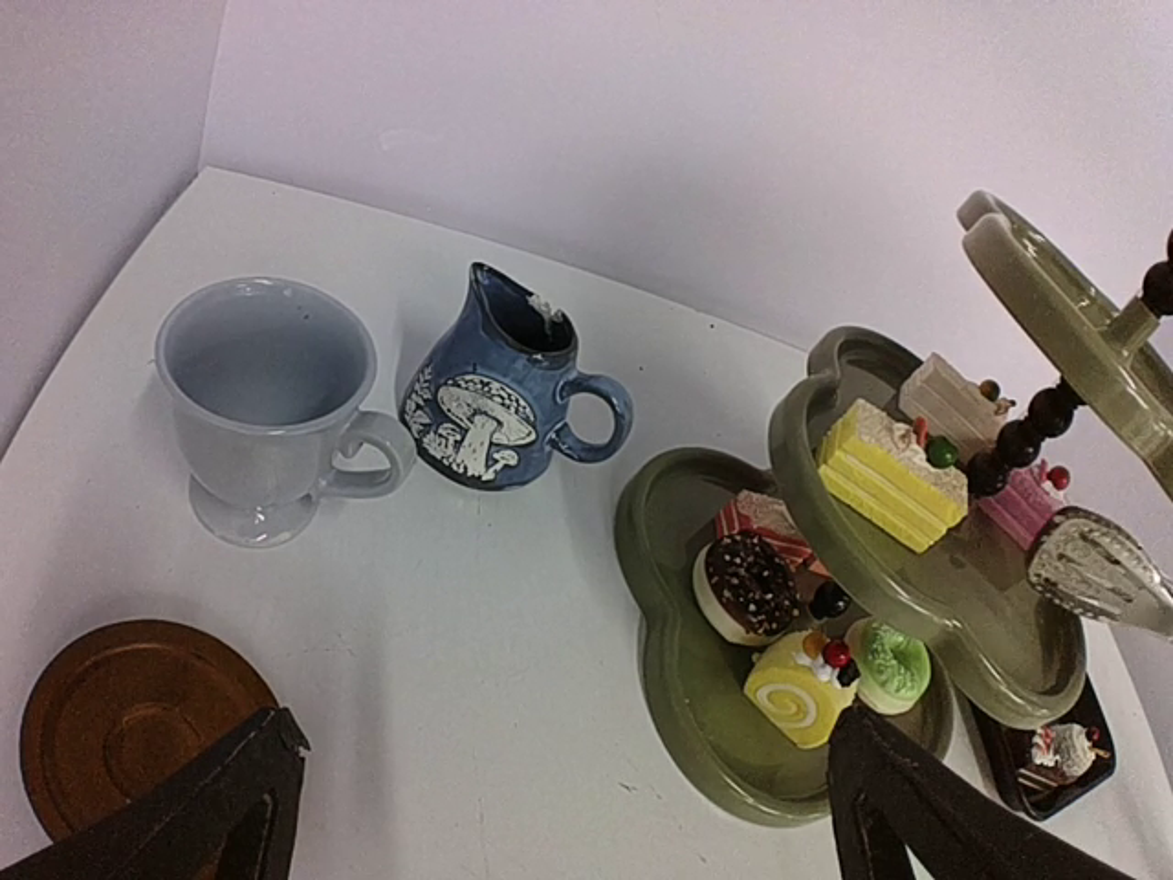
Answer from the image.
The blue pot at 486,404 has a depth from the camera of 31.0 cm.
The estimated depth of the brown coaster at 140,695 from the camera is 18.5 cm.
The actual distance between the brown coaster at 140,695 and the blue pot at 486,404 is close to 20.9 cm.
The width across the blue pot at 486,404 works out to 11.0 cm.
